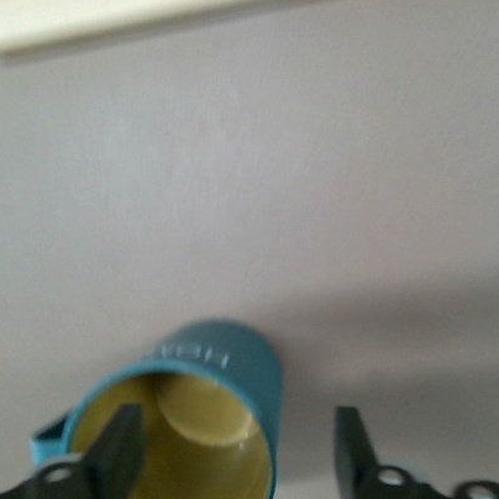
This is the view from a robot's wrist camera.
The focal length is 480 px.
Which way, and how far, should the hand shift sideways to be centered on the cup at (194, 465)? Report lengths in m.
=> left 0.03m
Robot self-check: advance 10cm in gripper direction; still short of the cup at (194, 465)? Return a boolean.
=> false
